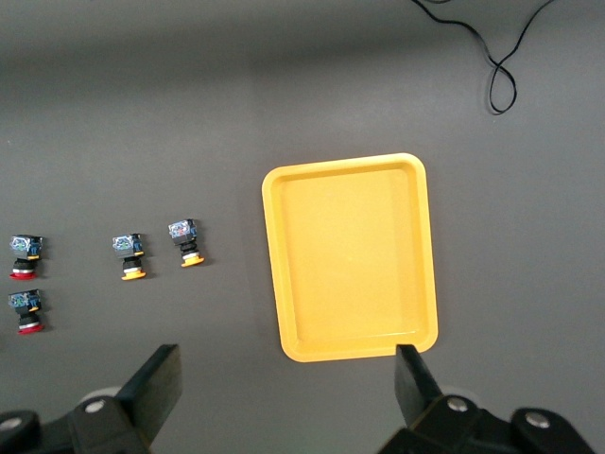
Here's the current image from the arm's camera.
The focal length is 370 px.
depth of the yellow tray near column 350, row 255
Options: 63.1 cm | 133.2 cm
63.1 cm

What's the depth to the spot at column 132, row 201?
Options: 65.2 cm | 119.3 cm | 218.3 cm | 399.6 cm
65.2 cm

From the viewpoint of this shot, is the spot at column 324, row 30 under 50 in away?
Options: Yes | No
Yes

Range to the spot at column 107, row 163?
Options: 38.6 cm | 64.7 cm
64.7 cm

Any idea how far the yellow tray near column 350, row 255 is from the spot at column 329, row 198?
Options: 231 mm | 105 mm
105 mm

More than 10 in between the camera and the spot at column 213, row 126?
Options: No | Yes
Yes

